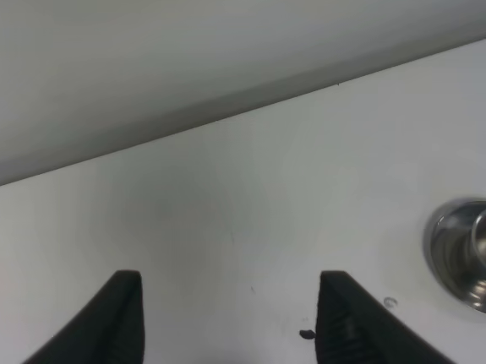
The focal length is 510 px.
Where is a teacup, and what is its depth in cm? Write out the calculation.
Pixel: (459, 250)
Endpoints: (454, 200), (454, 296)
Apparent span = 296 - 200 = 96 px
Actual span ≈ 9.2 cm
Depth = focal length * actual span / apparent span = 510 * 9.2 / 96 = 48.9 cm
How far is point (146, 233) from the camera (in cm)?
47.5
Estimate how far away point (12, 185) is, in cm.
50.3
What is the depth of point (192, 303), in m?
0.44
